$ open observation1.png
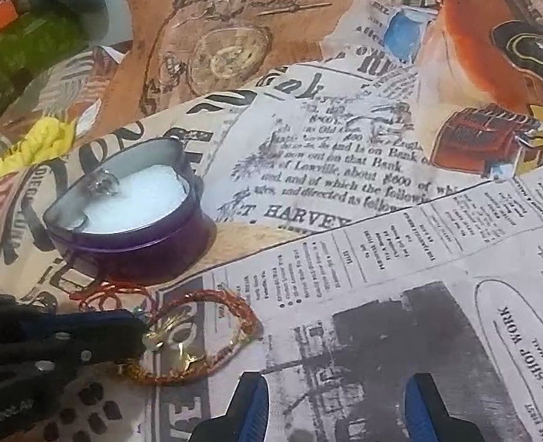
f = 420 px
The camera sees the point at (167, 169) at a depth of two hundred seventy-six millimetres.
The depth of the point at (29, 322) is one hundred seventy-two millimetres.
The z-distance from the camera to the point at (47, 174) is three hundred forty-six millimetres.
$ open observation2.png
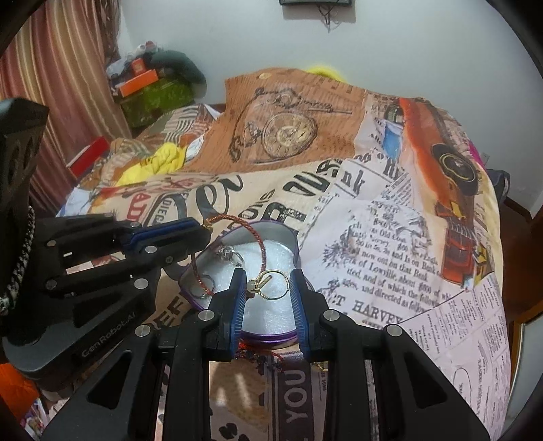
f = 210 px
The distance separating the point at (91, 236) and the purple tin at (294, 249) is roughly one hundred forty-eight millimetres.
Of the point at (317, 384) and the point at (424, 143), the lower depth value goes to the point at (317, 384).
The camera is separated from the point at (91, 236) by ninety-five millimetres.
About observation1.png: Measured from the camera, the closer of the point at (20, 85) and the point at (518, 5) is the point at (518, 5).
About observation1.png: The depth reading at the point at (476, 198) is two hundred eighteen millimetres.
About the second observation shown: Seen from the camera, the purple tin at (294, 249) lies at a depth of one hundred sixty-six millimetres.
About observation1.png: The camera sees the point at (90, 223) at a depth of two hundred forty-one millimetres.
